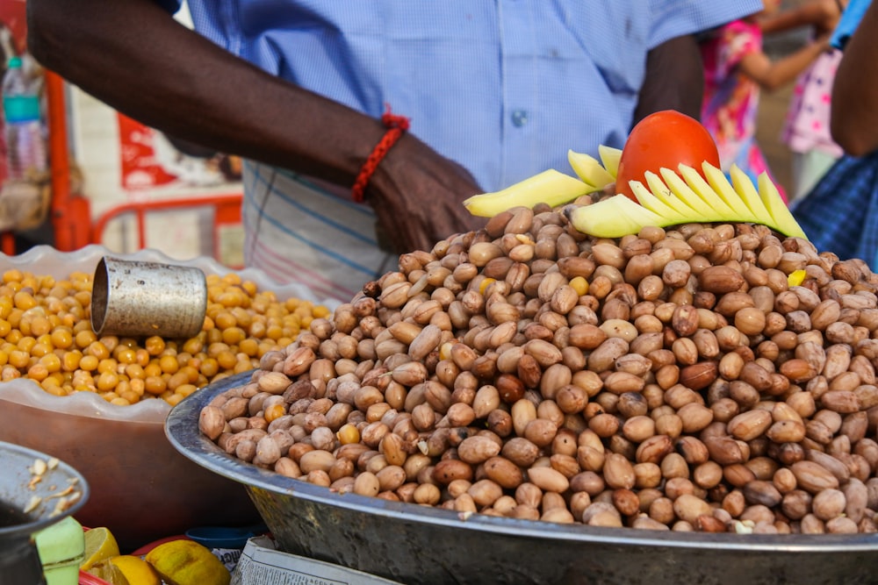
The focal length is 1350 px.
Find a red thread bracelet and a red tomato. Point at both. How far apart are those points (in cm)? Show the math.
Red thread bracelet: pixel (379, 152), depth ~ 99.0 cm
Red tomato: pixel (664, 147), depth ~ 78.6 cm
Difference across the image ~ 17.6 cm
Depth difference = 99.0 - 78.6 = 20.4 cm
Straight-line distance = sqrt(difference across the image**2 + depth difference**2) = sqrt(17.6**2 + 20.4**2) = 26.9 cm
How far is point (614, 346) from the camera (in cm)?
70.9
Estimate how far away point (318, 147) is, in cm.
99.6
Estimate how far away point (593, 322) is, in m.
0.727
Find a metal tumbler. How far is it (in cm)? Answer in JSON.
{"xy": [147, 299], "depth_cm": 89.0}
